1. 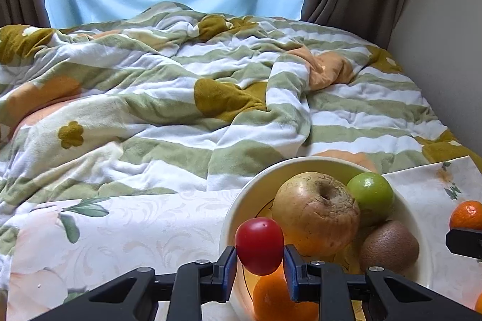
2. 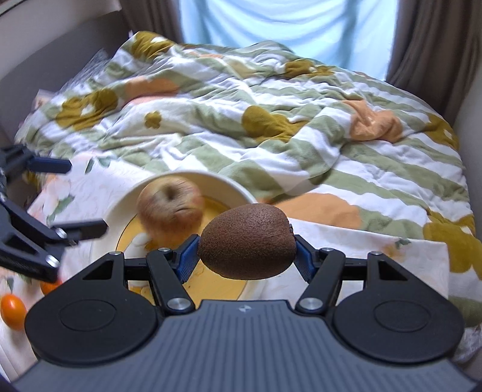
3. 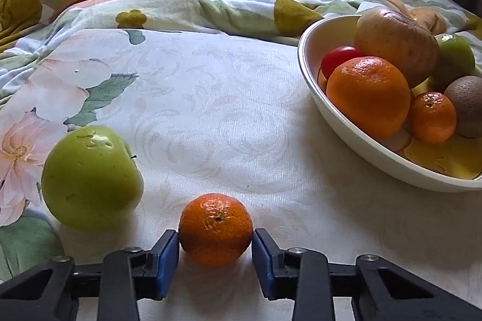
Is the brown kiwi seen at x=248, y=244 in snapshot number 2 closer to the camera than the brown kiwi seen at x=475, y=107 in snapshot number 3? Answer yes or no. Yes
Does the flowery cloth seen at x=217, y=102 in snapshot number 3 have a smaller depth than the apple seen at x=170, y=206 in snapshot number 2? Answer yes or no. No
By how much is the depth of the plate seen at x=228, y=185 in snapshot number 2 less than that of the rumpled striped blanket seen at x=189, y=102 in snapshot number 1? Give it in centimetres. 29.9 centimetres
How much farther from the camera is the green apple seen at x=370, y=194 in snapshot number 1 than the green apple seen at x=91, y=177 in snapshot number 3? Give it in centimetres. 7.7 centimetres
